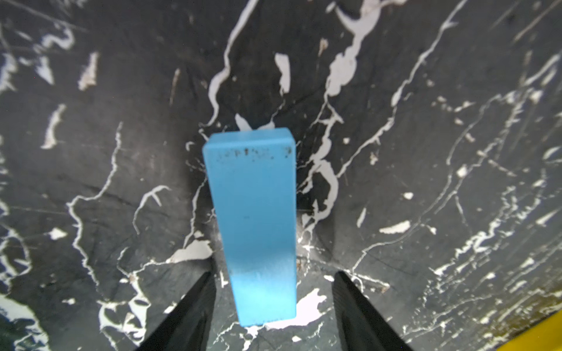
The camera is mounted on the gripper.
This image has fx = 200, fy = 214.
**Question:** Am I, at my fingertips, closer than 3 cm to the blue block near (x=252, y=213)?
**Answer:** No

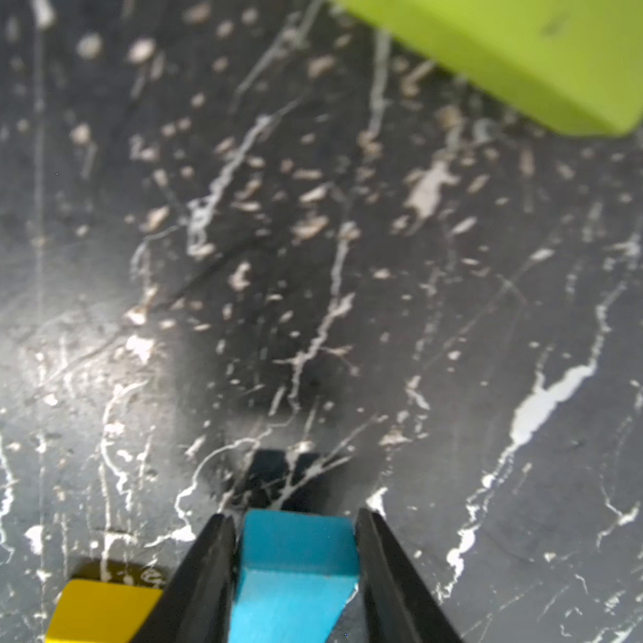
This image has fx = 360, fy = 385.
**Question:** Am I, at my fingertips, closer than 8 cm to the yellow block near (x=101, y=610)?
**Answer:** Yes

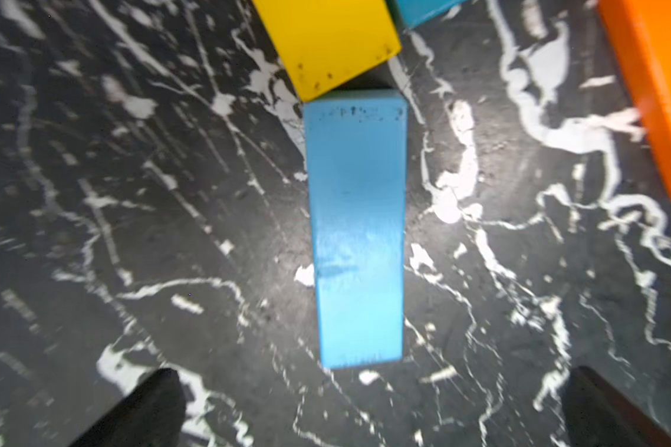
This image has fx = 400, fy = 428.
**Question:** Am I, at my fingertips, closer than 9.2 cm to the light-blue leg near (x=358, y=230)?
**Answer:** Yes

